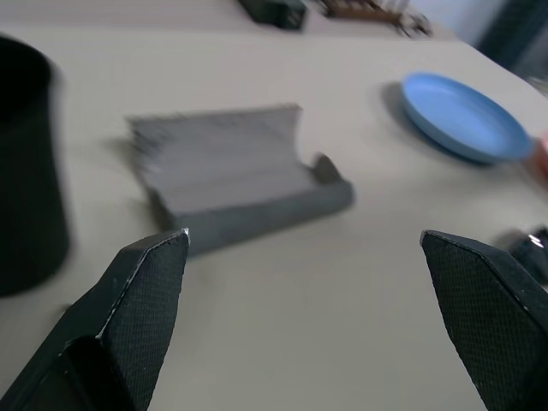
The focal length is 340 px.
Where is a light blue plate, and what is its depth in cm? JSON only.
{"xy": [463, 120], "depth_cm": 46.6}
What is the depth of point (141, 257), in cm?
7.2
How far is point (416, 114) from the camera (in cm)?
39.8
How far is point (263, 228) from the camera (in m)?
0.244
